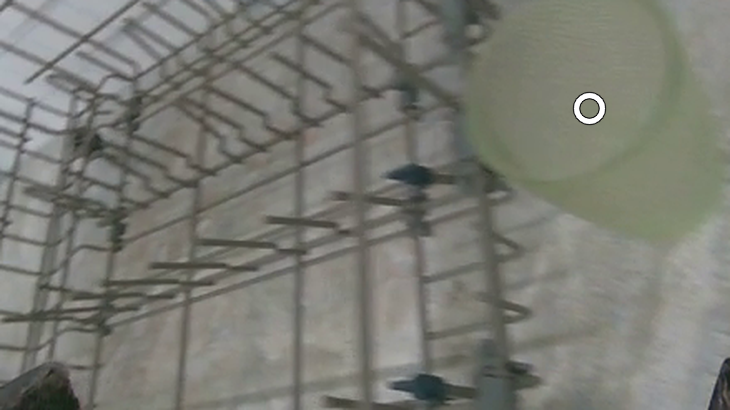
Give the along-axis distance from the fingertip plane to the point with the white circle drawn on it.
0.132m.
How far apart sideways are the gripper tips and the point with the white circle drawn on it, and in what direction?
Right: 0.066m.
